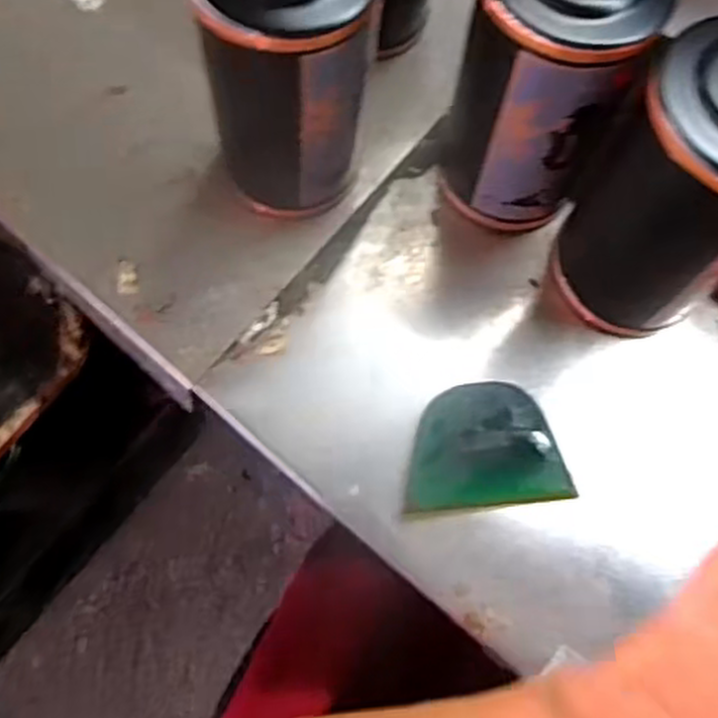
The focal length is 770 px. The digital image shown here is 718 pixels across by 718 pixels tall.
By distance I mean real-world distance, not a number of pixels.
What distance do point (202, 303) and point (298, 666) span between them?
239 mm

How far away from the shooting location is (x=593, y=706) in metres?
0.30

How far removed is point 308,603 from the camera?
0.54 meters

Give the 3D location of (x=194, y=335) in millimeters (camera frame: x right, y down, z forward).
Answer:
(-84, -19, 408)

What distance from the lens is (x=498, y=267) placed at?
421 mm

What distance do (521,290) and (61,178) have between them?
0.26m

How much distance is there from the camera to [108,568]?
992 mm

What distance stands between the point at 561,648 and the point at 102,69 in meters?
0.39

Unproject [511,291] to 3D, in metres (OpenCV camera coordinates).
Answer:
(0.083, -0.042, 0.421)

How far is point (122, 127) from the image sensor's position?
1.431 feet

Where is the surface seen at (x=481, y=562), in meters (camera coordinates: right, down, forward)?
(0.058, 0.086, 0.390)

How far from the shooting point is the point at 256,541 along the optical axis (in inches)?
39.14

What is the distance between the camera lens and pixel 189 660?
3.229 ft

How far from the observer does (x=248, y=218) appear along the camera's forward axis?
1.401 ft

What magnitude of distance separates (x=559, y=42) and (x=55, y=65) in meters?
0.31

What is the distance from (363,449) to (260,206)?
13.8 centimetres

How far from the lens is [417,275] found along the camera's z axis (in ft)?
1.39

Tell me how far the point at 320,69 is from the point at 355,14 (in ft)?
0.09
